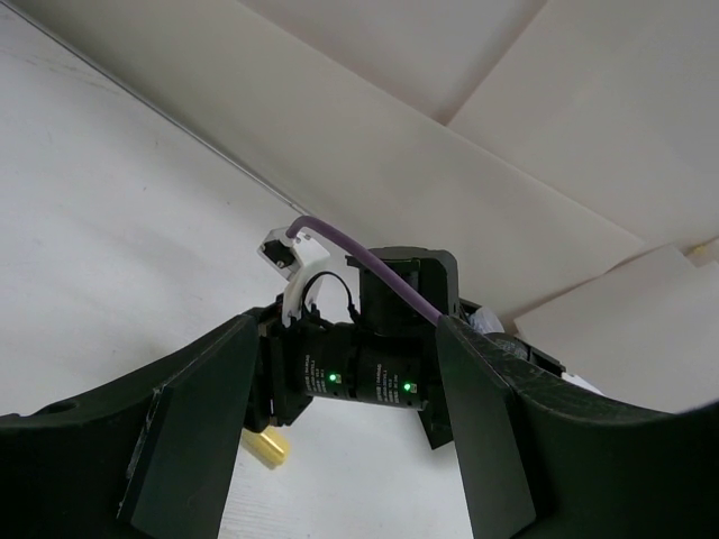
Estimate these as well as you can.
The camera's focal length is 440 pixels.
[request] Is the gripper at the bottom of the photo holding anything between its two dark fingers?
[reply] No, nothing is held
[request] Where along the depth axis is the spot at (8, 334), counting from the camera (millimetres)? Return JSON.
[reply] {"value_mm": 316}
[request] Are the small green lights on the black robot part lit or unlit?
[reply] Lit
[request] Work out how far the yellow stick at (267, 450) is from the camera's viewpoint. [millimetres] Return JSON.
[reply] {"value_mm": 410}
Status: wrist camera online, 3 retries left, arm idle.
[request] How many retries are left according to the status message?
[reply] 3 retries
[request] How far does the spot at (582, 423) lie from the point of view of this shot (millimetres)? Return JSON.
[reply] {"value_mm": 52}
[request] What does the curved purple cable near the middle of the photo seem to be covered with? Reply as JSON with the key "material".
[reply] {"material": "rubber or plastic"}
